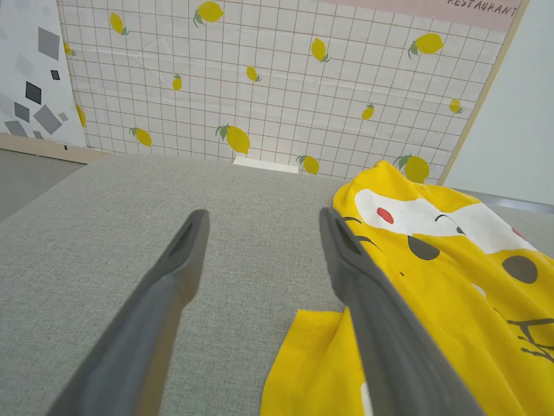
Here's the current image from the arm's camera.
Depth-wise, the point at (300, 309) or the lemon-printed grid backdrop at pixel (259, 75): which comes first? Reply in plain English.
The point at (300, 309) is the nearer one.

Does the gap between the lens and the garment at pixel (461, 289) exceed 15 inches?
No.

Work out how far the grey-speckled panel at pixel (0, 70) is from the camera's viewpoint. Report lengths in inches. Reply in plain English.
33.3 inches or so.

